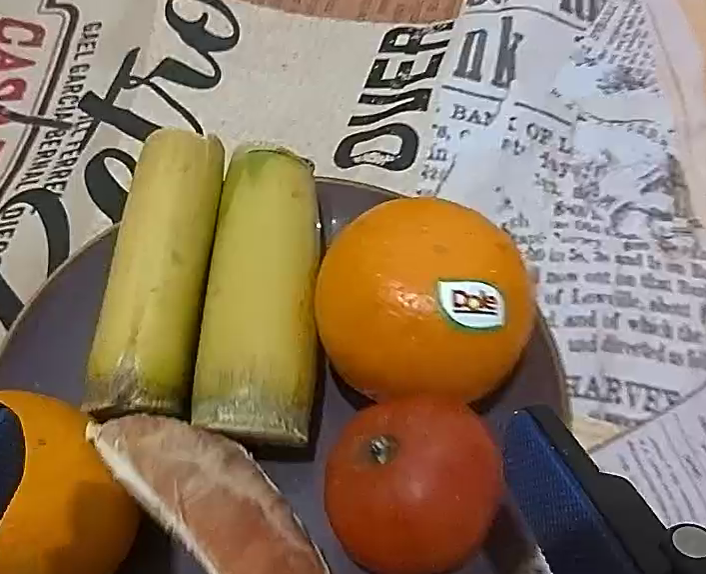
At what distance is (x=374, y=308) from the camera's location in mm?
172

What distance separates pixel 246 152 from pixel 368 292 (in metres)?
0.084

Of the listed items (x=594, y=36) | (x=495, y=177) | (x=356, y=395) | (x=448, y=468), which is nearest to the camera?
(x=448, y=468)

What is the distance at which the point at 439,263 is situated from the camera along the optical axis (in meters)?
0.170

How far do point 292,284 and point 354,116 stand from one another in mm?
137

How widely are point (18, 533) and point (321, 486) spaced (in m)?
0.093

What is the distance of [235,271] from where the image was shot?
0.197m

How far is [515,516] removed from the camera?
0.550 ft

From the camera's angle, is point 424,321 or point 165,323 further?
point 165,323

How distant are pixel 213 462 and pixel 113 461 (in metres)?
0.028

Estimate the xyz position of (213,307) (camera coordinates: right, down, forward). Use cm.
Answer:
(-4.4, 0.7, 19.2)

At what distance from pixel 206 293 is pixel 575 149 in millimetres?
187

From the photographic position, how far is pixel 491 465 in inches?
5.98

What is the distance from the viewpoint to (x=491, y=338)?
0.167m

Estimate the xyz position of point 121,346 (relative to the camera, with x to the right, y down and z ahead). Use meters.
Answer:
(-0.070, 0.019, 0.178)

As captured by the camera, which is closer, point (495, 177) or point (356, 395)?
point (356, 395)

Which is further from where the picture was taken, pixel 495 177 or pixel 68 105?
pixel 68 105

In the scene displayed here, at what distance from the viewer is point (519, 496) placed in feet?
0.355

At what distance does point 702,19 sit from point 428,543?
0.333 meters

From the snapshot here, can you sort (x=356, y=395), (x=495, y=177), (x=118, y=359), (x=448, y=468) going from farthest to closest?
(x=495, y=177) > (x=356, y=395) > (x=118, y=359) > (x=448, y=468)

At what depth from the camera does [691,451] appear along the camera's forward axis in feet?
0.623

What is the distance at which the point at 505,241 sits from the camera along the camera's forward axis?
7.09 inches

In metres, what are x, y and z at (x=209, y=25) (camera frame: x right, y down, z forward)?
(-0.085, -0.159, 0.345)
